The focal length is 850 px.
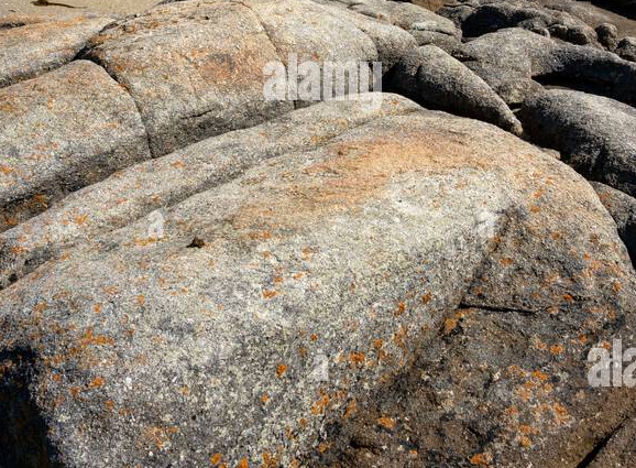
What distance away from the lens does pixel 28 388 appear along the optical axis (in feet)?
11.7

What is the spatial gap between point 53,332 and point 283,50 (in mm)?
3280

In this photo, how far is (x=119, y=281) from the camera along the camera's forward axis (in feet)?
12.6

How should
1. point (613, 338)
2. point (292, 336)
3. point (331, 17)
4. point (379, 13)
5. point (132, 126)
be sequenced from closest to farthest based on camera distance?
1. point (292, 336)
2. point (613, 338)
3. point (132, 126)
4. point (331, 17)
5. point (379, 13)

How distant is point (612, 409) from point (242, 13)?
387cm

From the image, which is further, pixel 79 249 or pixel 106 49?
pixel 106 49

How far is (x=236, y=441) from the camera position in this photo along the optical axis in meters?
3.59

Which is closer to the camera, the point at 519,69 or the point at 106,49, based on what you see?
the point at 106,49

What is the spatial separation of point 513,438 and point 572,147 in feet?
7.98

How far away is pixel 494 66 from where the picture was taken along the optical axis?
7.08m

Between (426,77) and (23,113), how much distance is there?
299 centimetres

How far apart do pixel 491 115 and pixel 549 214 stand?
65.6 inches

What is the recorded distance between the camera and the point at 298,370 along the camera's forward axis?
3.76 m

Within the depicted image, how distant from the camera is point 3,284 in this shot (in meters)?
4.35

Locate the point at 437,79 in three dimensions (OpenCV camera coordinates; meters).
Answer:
(0.92, -1.19, 6.48)

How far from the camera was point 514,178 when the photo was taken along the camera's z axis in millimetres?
4858

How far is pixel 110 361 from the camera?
353 cm

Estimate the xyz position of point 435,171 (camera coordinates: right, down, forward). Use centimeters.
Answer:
(66, -36, 477)

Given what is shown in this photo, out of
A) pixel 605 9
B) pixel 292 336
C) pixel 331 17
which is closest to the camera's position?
pixel 292 336

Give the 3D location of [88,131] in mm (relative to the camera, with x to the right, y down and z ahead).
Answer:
(-1451, -650, 5363)

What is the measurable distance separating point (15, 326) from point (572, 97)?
169 inches

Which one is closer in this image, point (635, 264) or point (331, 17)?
point (635, 264)

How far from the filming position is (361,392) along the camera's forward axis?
3997mm
